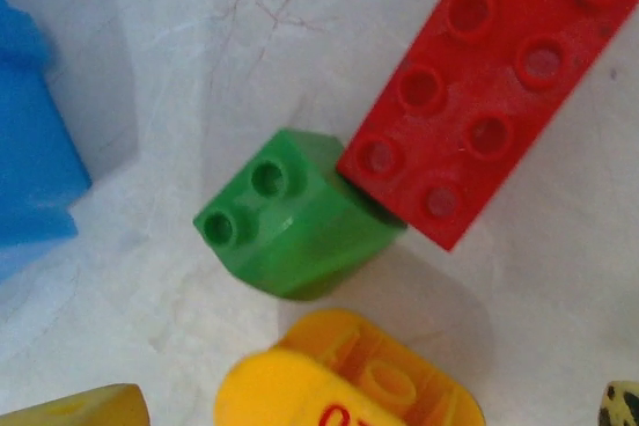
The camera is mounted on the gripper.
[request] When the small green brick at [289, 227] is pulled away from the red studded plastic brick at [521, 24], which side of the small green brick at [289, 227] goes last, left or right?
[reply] right
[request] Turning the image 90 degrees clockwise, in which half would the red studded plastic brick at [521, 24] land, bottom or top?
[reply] bottom
